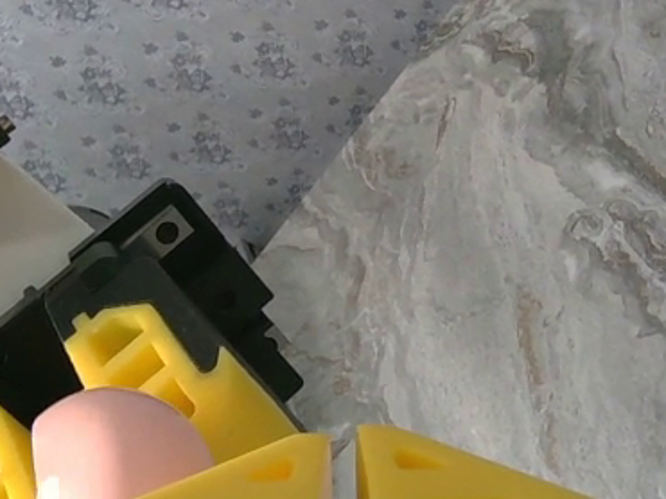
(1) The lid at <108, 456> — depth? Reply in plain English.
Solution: The lid at <108, 456> lies at roughly 9.4 cm from the camera.
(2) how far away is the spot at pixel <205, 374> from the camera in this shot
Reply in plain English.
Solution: The camera is separated from the spot at pixel <205, 374> by 13.0 cm.
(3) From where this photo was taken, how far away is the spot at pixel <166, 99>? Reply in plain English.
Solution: In this image, the depth of the spot at pixel <166, 99> is roughly 70.6 cm.
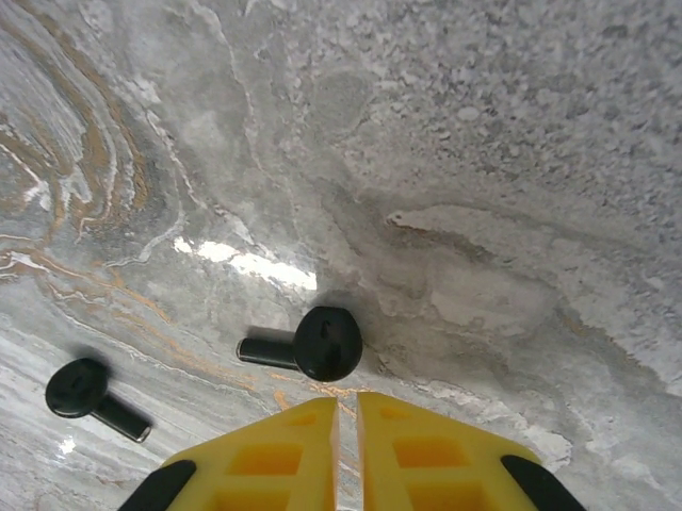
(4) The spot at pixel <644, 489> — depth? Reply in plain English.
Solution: The spot at pixel <644, 489> lies at roughly 10.0 cm from the camera.
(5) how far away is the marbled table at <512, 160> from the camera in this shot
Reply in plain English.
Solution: The camera is separated from the marbled table at <512, 160> by 7.5 cm.
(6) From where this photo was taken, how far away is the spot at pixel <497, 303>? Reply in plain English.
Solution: In this image, the depth of the spot at pixel <497, 303> is roughly 8.8 cm.
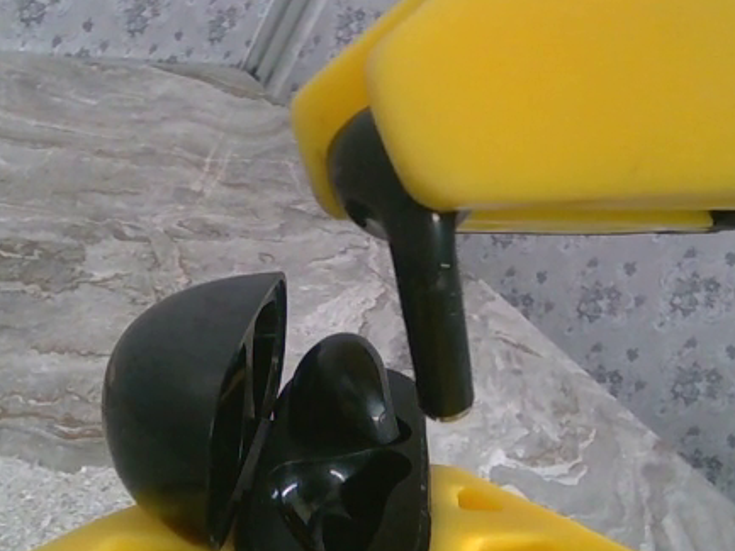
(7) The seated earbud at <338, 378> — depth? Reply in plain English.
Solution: The seated earbud at <338, 378> lies at roughly 8.4 cm from the camera.
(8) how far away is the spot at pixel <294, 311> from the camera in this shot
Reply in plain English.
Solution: The camera is separated from the spot at pixel <294, 311> by 46.1 cm.
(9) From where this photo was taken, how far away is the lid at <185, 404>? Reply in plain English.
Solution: In this image, the depth of the lid at <185, 404> is roughly 6.3 cm.
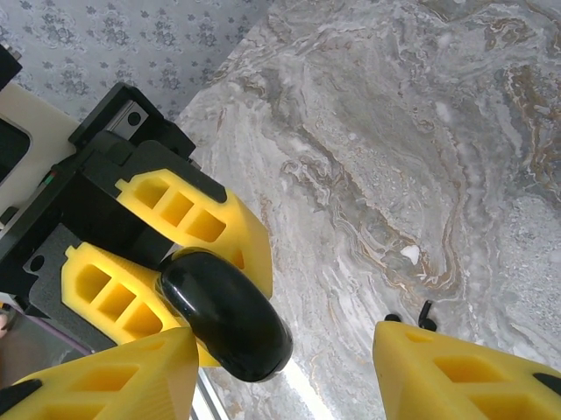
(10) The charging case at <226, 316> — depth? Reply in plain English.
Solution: The charging case at <226, 316> lies at roughly 9.6 cm from the camera.
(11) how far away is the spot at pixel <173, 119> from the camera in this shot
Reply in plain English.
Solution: The camera is separated from the spot at pixel <173, 119> by 75.4 cm.
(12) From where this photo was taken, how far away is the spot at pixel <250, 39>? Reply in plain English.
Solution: In this image, the depth of the spot at pixel <250, 39> is roughly 66.2 cm.
